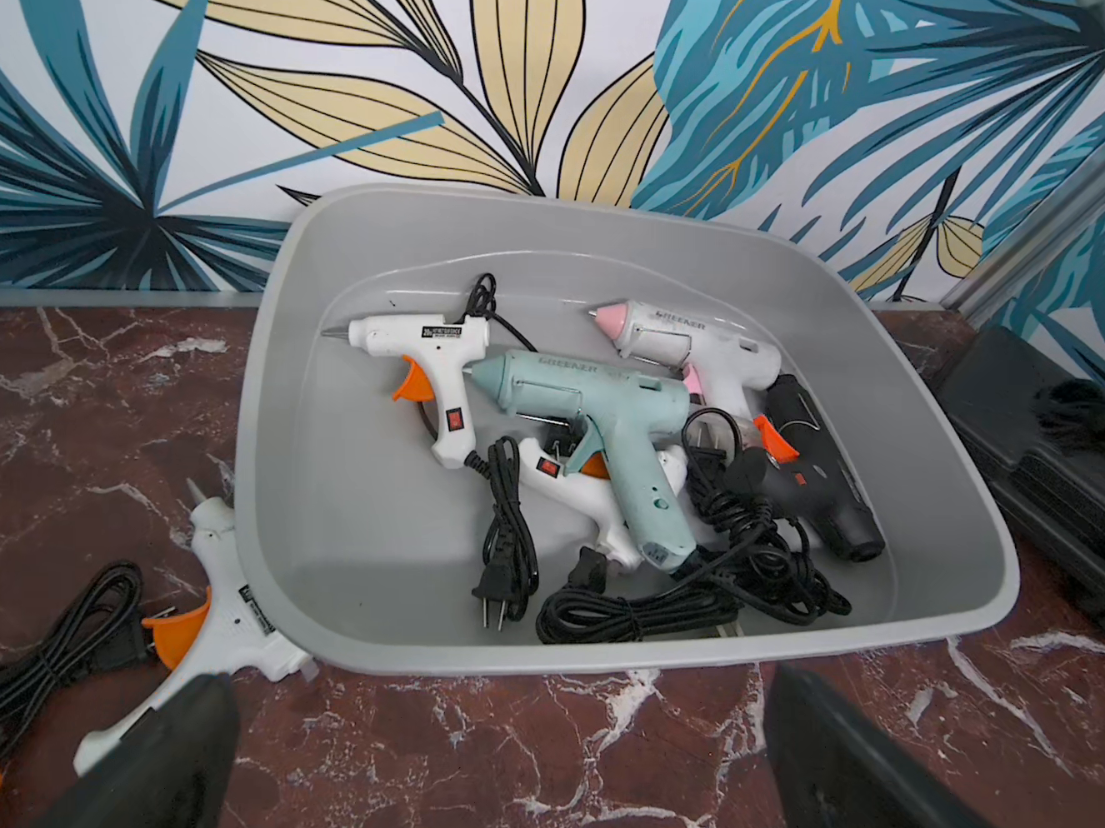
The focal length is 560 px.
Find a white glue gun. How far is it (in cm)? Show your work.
Location: (437, 346)
Endpoints: (392, 398), (481, 317)
Apparent size = sqrt((481 - 392)^2 + (398 - 317)^2) = 120 px
Physical size: about 8.4 cm
Depth = focal length * physical size / apparent size = 560 * 8.4 / 120 = 39.2 cm
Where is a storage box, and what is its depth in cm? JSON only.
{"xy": [360, 533], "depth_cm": 34.9}
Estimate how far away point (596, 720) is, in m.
0.322
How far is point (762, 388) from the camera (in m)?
0.488
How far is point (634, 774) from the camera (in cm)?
31.0
